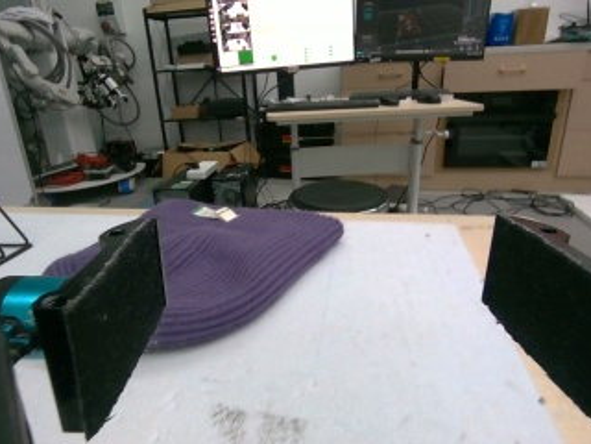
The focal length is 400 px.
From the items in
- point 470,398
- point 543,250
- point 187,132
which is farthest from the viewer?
point 187,132

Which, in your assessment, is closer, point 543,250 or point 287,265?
point 543,250

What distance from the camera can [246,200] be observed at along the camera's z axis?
193.0 cm

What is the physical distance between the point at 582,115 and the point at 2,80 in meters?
3.259

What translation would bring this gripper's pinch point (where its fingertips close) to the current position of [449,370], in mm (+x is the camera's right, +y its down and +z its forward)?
(86, 82, 127)

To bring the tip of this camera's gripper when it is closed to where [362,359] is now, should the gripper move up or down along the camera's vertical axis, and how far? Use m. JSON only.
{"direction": "down", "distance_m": 0.080}

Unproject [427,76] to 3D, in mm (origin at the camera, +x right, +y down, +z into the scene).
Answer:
(783, -862, 2401)

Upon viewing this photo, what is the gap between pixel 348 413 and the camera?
0.213 metres

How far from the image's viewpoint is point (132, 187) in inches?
116.43

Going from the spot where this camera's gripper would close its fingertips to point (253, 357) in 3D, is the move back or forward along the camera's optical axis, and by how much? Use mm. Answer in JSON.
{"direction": "forward", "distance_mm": 143}

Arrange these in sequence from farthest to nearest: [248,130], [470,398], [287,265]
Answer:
[248,130] > [287,265] > [470,398]

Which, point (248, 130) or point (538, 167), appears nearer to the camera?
point (538, 167)

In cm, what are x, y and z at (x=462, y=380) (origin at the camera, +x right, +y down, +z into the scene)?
(9.6, 9.1, 23.3)

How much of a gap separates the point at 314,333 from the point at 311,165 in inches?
68.92

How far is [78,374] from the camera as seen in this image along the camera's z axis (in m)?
0.064

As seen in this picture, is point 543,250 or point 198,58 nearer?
point 543,250

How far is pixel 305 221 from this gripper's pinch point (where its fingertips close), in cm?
29.2

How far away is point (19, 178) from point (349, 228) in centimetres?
255.3

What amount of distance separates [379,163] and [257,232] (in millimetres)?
1732

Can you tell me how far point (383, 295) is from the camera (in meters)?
0.319

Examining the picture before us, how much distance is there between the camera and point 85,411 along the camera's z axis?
66 millimetres

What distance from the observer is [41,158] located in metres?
2.850

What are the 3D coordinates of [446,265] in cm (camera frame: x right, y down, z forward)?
(13.3, 3.8, 36.0)

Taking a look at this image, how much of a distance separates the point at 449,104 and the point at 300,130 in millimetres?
1437

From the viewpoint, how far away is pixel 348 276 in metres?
0.348

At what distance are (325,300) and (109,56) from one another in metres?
3.339

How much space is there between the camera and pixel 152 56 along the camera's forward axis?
2937mm
